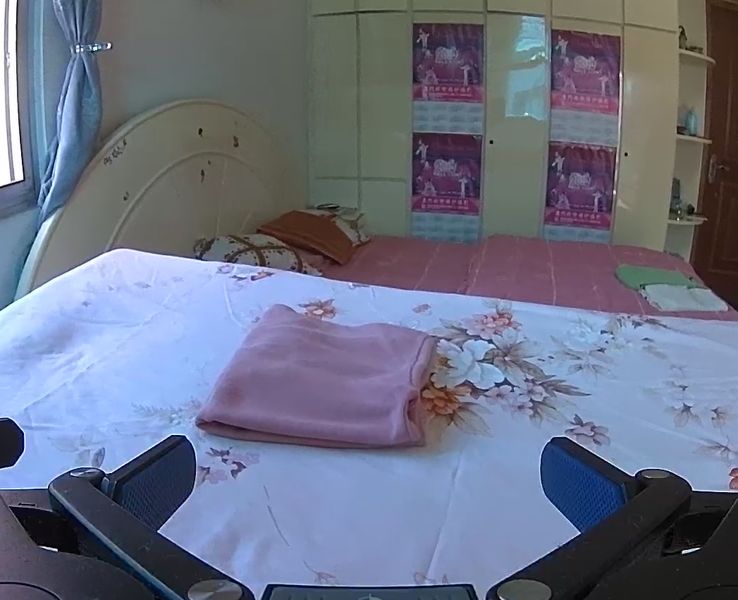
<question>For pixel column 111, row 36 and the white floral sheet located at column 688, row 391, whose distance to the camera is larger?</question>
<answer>pixel column 111, row 36</answer>
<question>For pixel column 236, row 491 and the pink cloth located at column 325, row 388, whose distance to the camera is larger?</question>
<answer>the pink cloth located at column 325, row 388</answer>
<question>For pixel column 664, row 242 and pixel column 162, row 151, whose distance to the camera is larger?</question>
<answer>pixel column 664, row 242</answer>
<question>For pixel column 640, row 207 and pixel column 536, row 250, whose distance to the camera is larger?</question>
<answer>pixel column 640, row 207</answer>
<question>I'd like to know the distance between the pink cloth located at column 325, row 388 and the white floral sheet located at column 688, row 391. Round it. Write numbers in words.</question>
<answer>forty-seven centimetres</answer>
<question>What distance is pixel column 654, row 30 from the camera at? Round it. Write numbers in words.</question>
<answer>two hundred twenty-five centimetres</answer>
